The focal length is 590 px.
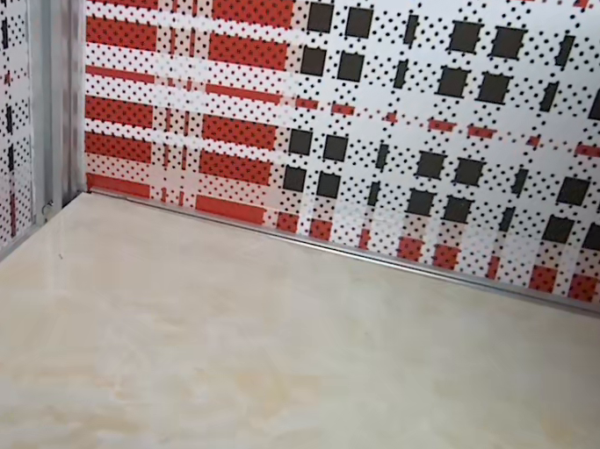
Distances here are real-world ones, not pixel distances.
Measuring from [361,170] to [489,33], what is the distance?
142mm

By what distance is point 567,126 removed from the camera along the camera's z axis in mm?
509

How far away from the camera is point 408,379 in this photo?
1.280ft

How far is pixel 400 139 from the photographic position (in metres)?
0.527

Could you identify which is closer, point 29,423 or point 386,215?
point 29,423

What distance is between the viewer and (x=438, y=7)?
47.6 cm

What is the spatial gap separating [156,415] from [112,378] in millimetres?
37

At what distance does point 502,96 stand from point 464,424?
0.252 metres

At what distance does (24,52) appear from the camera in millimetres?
476

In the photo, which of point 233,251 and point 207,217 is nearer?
point 233,251

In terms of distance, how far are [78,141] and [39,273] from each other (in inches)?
6.95

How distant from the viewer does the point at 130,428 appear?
1.011 feet

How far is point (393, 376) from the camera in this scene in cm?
38.9

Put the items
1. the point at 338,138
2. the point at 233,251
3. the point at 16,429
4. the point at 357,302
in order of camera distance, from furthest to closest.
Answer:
the point at 338,138 > the point at 233,251 > the point at 357,302 > the point at 16,429

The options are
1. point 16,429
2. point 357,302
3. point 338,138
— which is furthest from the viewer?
point 338,138

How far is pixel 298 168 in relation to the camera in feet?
1.795

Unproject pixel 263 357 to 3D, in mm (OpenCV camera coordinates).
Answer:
(-25, 78, 381)

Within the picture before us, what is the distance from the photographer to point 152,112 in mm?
532

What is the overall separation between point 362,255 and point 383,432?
223 mm

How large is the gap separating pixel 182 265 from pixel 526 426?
242 millimetres

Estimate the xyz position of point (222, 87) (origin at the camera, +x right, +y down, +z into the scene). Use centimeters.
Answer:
(-7.0, -11.4, 51.8)

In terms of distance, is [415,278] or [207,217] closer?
[415,278]

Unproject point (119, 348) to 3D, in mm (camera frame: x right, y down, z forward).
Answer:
(-113, 72, 358)
